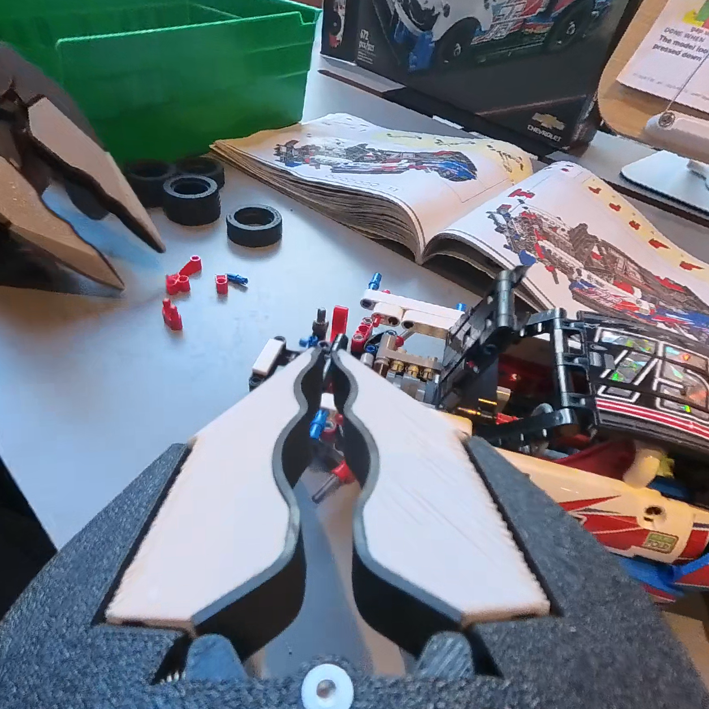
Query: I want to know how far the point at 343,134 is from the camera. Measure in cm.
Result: Estimated at 51.8 cm.
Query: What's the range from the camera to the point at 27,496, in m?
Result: Maybe 0.186 m.
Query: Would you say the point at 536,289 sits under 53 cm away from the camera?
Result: Yes
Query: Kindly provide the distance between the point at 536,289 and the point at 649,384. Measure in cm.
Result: They're about 14.6 cm apart.
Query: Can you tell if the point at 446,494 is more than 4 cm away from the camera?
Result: Yes
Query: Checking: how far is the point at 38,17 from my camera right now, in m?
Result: Roughly 0.476 m.
